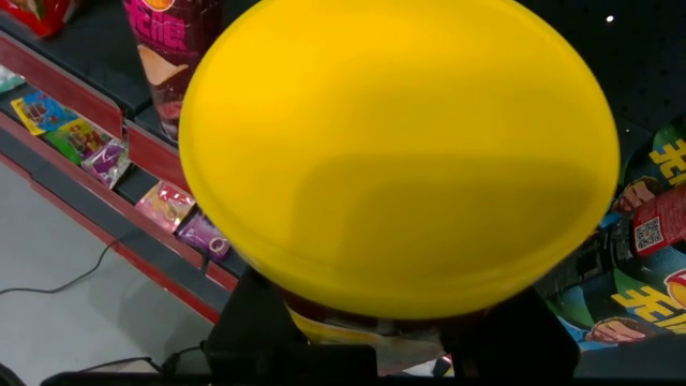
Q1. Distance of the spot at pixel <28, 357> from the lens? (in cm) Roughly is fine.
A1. 101 cm.

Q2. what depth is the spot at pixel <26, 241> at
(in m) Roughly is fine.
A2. 1.15 m.

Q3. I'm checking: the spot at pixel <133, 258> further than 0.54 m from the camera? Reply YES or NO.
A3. YES.

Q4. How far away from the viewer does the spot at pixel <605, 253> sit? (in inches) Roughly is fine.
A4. 8 in.

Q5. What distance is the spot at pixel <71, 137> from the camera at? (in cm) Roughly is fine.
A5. 81 cm.

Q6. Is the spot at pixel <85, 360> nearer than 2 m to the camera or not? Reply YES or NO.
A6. YES.

